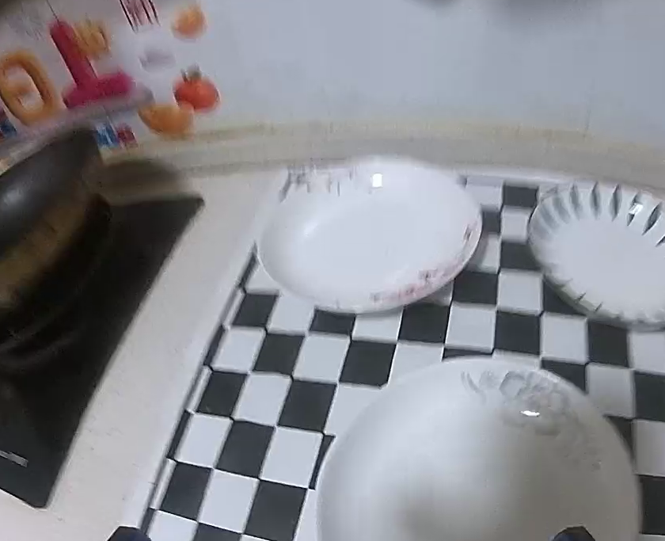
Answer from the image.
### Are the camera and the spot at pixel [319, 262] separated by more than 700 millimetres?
no

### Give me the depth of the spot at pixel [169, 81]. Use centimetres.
60.5

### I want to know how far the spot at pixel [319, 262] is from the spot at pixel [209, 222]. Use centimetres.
18.2

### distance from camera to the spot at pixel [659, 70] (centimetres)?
40.0

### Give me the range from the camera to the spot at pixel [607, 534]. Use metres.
0.246

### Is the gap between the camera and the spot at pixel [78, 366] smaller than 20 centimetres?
no

